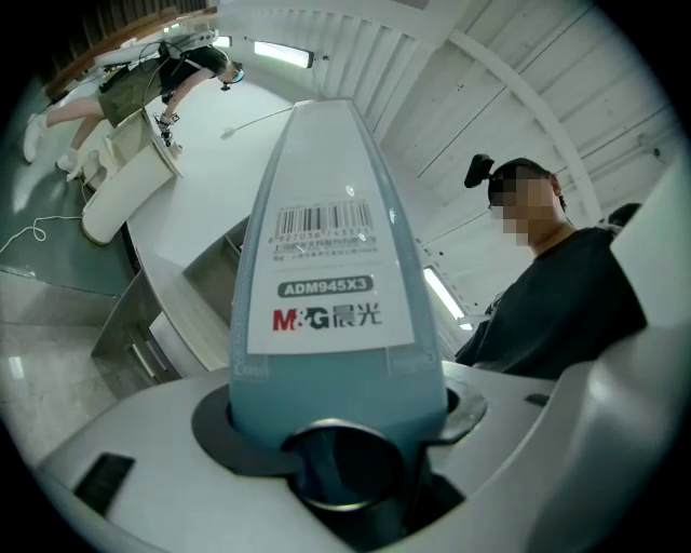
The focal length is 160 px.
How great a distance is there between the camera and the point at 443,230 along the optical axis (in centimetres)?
179.2

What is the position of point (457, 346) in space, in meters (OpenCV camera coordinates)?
(2.384, 1.471, 2.886)

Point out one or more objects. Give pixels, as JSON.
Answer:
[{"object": "barcode sticker", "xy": [323, 231]}]

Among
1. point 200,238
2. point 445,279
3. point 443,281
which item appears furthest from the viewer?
point 445,279

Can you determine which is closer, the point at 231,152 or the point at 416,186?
the point at 231,152

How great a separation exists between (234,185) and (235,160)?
0.297 metres

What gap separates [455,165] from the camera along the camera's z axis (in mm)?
1196

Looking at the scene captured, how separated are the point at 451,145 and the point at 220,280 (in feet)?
7.067

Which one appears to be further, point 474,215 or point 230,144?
point 474,215

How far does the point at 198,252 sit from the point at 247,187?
601mm

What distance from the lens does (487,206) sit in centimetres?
121.0

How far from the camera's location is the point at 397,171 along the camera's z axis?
150.6cm

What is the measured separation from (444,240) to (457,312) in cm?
96.4

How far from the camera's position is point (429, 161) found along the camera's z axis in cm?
135.0

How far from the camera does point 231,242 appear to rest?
0.841 metres

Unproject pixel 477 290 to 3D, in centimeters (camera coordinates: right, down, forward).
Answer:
(187.8, 18.8, 191.6)

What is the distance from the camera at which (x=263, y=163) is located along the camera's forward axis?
1.119m

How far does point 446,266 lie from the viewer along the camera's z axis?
6.950 ft
